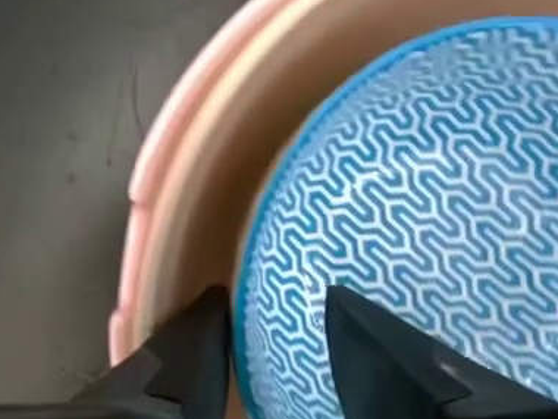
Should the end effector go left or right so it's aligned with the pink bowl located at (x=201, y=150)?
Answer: left
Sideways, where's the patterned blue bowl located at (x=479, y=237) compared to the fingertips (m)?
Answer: right by 0.046 metres
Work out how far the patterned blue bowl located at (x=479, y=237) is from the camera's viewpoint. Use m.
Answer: 0.109 metres
